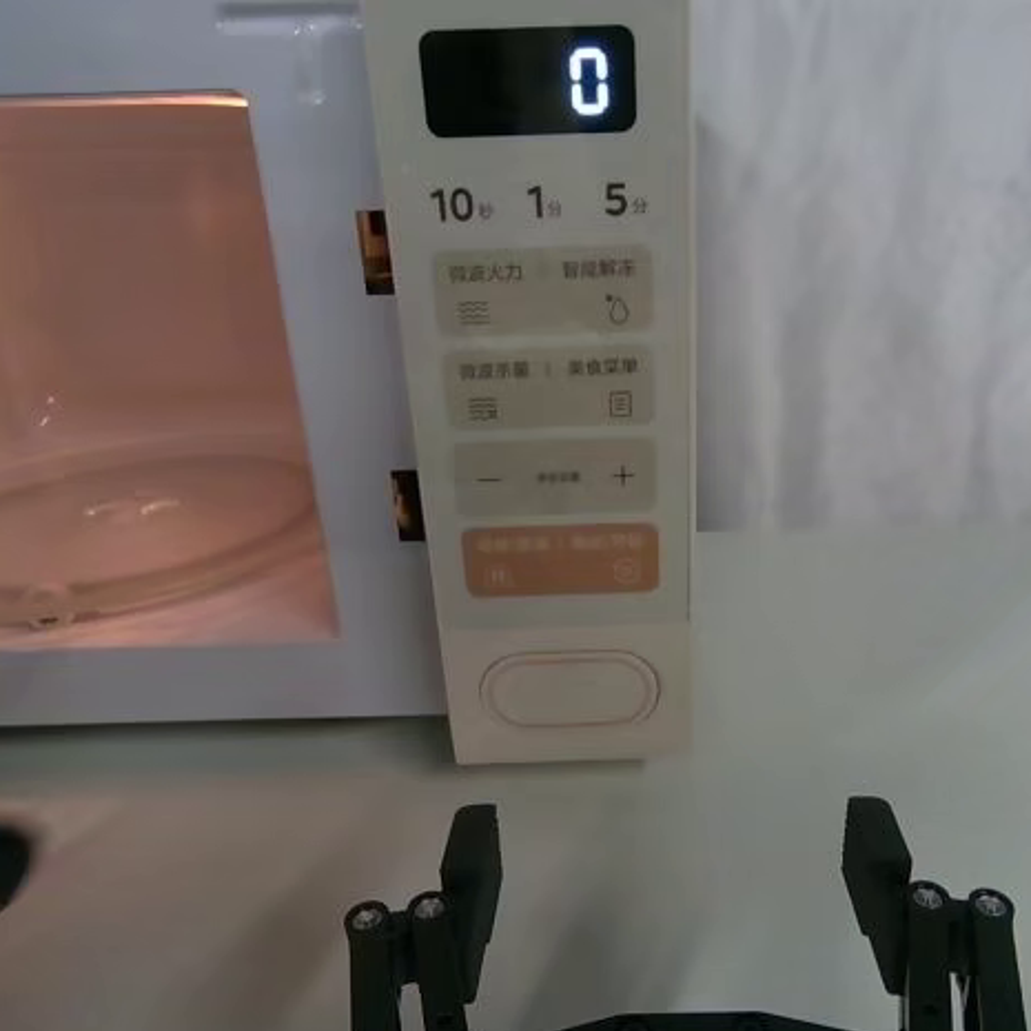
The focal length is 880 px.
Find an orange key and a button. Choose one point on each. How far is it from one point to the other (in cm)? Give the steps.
Orange key: pixel (564, 562), depth ≈ 26.1 cm
Button: pixel (570, 690), depth ≈ 27.9 cm
Difference across the image ≈ 4.1 cm
Depth difference = 27.9 − 26.1 = 1.8 cm
Distance = √(difference across the image² + depth difference²) = √(4.1² + 1.8²) = 4.5 cm
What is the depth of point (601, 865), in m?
0.267
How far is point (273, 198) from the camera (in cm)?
22.2
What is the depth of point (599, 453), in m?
0.248
